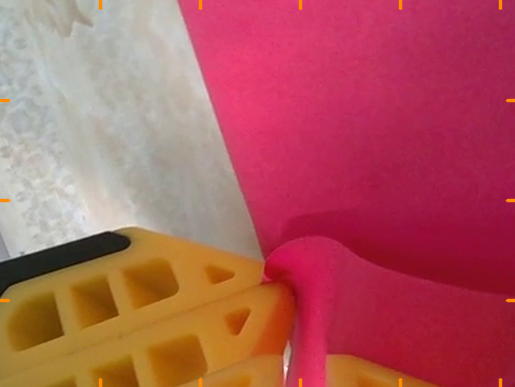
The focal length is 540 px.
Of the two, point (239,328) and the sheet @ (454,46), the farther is point (239,328).
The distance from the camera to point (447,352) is 3.5 in.
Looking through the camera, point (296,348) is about 4.4 in away.
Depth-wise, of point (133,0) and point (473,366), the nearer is point (473,366).
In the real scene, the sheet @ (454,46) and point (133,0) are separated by 3.8 in, point to point.
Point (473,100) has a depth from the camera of 2.8 in.
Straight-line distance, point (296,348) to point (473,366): 1.5 in.
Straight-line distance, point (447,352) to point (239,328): 1.7 in.
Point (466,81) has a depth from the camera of 2.8 in.
